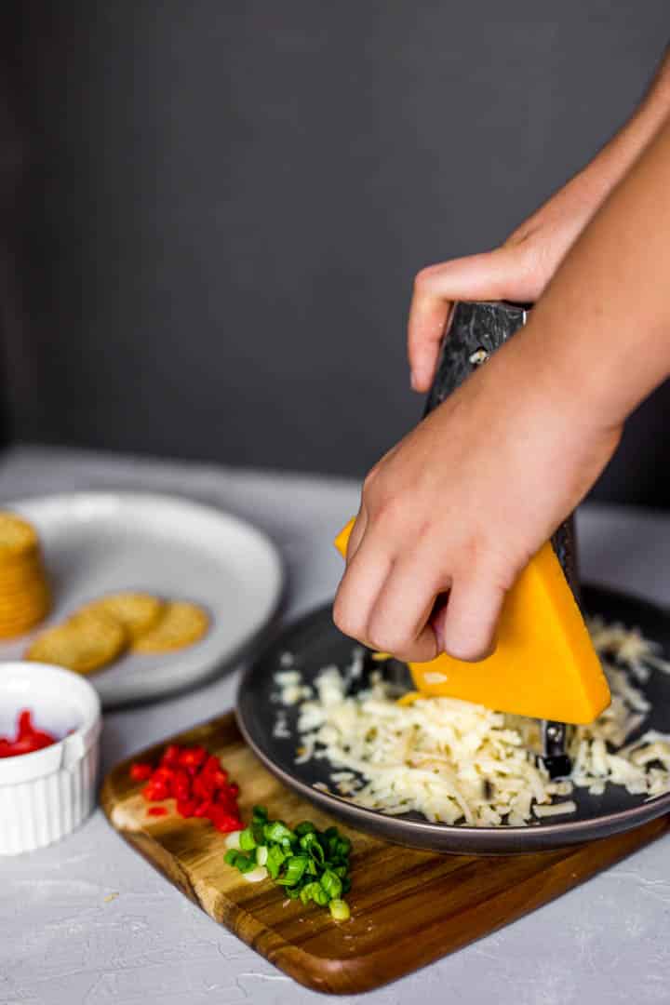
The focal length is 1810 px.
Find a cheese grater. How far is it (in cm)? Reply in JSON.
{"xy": [452, 369], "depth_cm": 71.9}
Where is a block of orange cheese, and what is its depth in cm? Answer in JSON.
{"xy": [528, 653], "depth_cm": 68.2}
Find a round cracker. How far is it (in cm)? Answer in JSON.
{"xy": [80, 642], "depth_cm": 86.2}
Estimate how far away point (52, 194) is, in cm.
115.6
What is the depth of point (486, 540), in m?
0.59
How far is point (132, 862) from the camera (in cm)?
72.6
